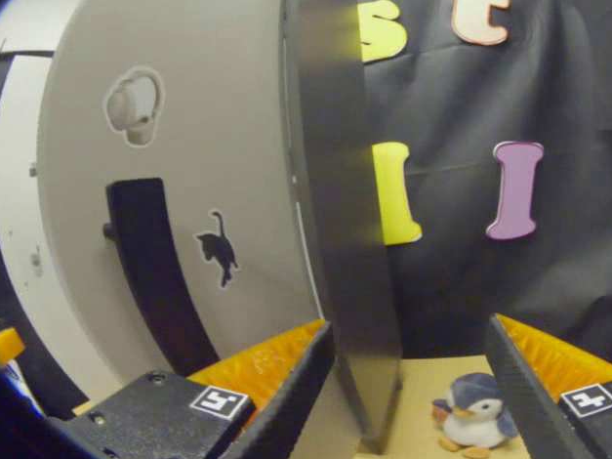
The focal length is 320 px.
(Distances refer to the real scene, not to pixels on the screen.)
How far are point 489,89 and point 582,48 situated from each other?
1.167 ft

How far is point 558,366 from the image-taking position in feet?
0.246

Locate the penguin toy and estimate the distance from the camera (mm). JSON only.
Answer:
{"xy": [473, 417], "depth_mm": 353}

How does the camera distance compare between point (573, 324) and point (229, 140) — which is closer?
point (229, 140)

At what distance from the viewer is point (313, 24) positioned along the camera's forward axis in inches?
12.41

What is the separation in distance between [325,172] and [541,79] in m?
0.716

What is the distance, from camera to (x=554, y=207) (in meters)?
0.624

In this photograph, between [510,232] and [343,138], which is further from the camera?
[510,232]

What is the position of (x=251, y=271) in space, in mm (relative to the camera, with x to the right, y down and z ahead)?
(-47, 39, 260)

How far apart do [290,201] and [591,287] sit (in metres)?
0.876

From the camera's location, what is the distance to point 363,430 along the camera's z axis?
1.278 ft

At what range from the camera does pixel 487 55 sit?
2.013 ft

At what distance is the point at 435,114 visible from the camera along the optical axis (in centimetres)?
71.1

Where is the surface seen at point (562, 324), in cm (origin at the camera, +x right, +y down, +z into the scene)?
(73.0, 36.0, 66.6)

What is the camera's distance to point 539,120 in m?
0.598

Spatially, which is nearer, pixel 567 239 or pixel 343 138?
pixel 343 138

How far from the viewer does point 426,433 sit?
0.504m

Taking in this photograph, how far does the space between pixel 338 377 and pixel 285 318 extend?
0.146 metres
